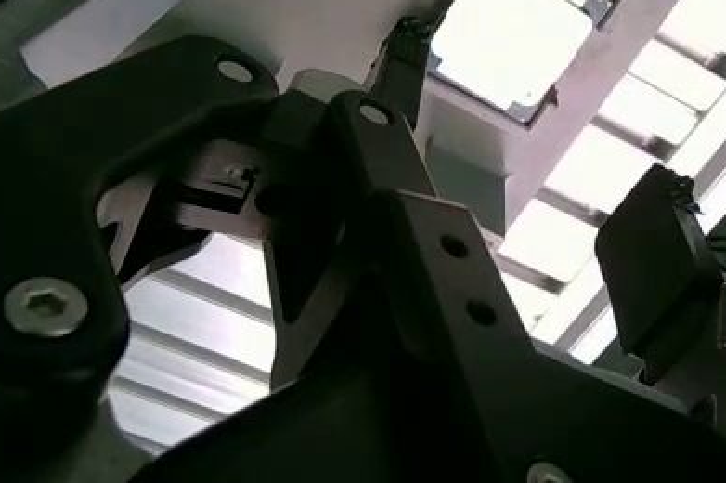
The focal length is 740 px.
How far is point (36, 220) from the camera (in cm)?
6.9
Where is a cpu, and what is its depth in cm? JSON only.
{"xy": [517, 36], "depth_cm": 24.1}
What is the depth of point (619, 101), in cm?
27.8
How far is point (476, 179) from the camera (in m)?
0.277
